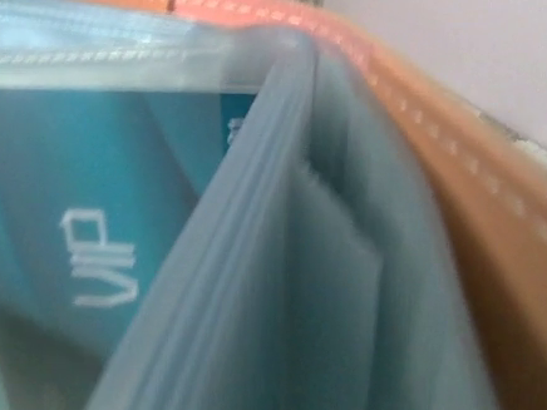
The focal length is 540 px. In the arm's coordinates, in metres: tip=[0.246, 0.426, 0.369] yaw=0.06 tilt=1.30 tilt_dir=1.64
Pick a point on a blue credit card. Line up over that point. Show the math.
Blue credit card: at (80, 167)
Spot straight below the gripper: (210, 329)
Gap right in the picture ≈ -0.018 m
Gap up in the picture ≈ 0.010 m
Picture right, in the arm's axes = (cos(yaw), sin(yaw)) = (cos(0.06), sin(0.06)) = (0.998, 0.060)
Picture up, in the arm's axes = (-sin(yaw), cos(yaw)) = (-0.060, 0.998)
Move = gap right × picture right + gap up × picture up = -0.018 × (0.998, 0.060) + 0.010 × (-0.060, 0.998) = (-0.019, 0.009) m
Goal = tip + move = (0.246, 0.426) + (-0.019, 0.009) = (0.227, 0.435) m
Distance to move = √((-0.019)² + 0.009²) = 0.021 m
Lined up already (within 0.02 m)? 0.021 ≥ 0.02, so no
